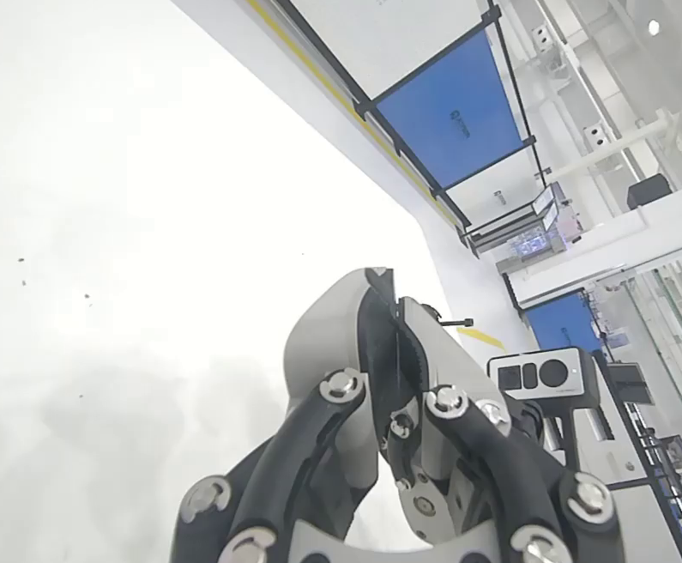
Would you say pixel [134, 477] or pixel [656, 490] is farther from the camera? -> pixel [656, 490]
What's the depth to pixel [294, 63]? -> 7.0 feet
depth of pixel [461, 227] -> 13.0 feet
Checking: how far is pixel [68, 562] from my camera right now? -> 0.5 feet
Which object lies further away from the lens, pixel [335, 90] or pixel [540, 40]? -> pixel [540, 40]
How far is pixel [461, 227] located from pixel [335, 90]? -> 6.7 feet
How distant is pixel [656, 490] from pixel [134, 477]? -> 3.7 feet
